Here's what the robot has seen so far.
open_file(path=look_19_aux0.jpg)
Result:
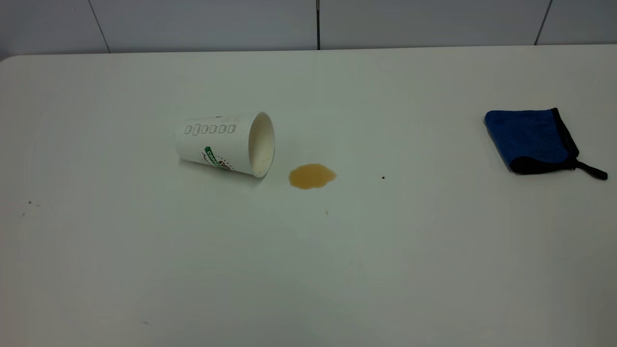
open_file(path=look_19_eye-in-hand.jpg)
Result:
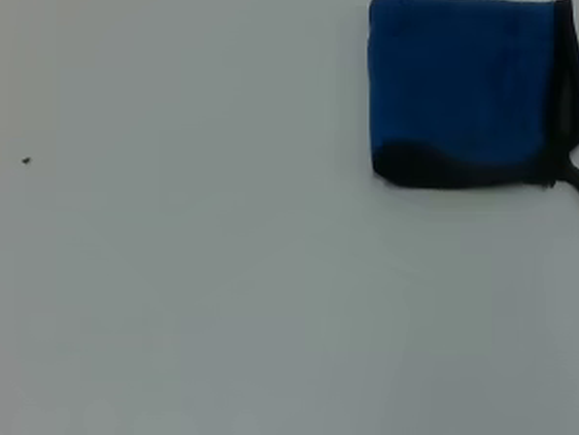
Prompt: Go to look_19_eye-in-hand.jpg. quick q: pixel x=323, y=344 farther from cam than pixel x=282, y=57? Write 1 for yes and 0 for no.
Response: 0

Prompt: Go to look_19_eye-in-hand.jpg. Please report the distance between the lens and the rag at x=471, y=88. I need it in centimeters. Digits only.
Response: 60.4

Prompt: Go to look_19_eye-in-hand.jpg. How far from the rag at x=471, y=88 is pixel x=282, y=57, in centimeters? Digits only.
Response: 10.2

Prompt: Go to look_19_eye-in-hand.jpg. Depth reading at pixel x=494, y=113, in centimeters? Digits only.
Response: 59.5

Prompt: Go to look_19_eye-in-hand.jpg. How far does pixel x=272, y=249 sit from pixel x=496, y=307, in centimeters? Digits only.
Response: 10.9

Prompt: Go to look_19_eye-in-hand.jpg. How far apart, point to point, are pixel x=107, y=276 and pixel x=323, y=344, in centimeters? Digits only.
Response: 10.7

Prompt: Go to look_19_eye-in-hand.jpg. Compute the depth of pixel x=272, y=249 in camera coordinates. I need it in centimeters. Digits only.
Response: 56.4

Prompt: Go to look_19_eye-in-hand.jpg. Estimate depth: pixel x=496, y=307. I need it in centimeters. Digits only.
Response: 54.6

